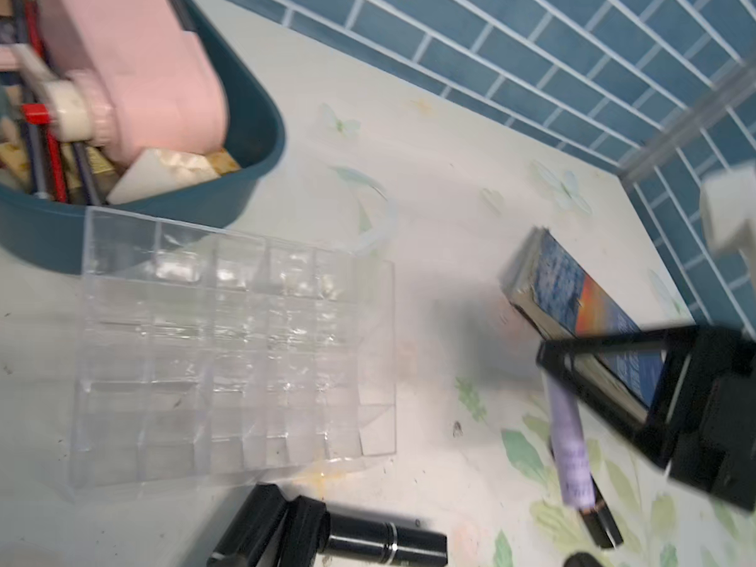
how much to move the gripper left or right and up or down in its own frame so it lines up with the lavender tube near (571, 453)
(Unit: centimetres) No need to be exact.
right 8 / down 6
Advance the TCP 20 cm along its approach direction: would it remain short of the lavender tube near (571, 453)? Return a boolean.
false
